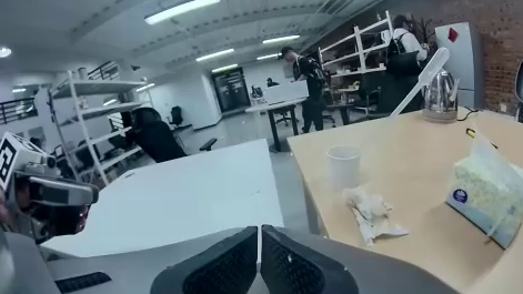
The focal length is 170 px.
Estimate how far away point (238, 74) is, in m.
5.348
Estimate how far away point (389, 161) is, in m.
0.357
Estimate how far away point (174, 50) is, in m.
4.279
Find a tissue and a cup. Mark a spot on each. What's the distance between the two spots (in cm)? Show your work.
Tissue: pixel (372, 209), depth ≈ 21.3 cm
Cup: pixel (342, 166), depth ≈ 30.0 cm
Gap across the image ≈ 5.5 cm
Depth gap = 30.0 - 21.3 = 8.7 cm
Straight-line distance = √(gap across the image² + depth gap²) = √(5.5² + 8.7²) = 10.3 cm
